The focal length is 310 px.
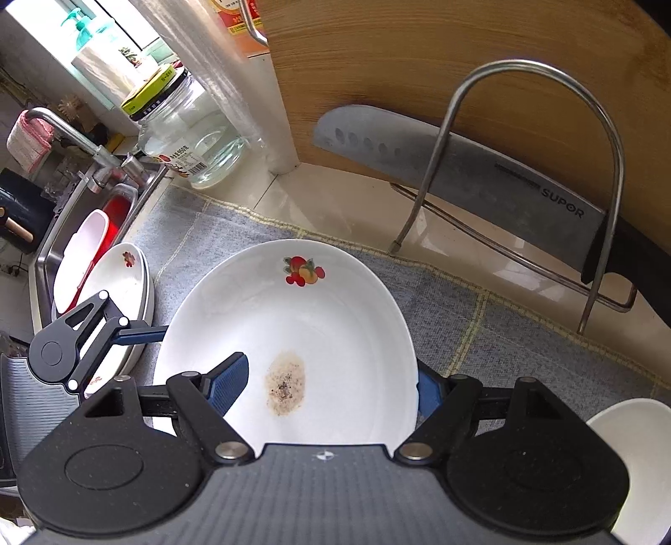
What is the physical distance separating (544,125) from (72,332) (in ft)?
0.975

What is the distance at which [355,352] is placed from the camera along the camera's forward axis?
0.500 feet

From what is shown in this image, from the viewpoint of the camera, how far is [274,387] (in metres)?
0.170

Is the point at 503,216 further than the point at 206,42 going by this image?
No

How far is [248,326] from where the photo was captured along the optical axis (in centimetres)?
19.0

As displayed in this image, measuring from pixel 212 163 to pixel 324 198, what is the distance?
0.157 m

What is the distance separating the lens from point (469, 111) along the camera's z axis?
0.372 ft

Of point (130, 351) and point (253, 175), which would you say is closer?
point (130, 351)

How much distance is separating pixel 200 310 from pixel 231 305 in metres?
0.021

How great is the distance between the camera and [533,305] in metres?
0.167

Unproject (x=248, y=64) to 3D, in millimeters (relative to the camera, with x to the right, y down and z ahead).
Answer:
(-64, -184, 207)

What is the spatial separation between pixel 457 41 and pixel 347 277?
0.410 feet

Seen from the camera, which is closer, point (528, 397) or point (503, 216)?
point (528, 397)

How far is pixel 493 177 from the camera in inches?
4.92

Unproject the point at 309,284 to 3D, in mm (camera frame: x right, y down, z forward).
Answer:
(-9, -1, 174)

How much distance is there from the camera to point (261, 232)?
280 mm

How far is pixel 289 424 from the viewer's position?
15.6 cm

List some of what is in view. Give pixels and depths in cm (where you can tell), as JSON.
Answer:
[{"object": "glass jar", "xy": [189, 134]}, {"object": "wooden board", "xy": [420, 63], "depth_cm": 11.2}, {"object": "wire rack", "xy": [533, 71]}, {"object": "knife", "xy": [461, 168], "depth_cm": 13.5}, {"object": "sink", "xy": [46, 260]}]
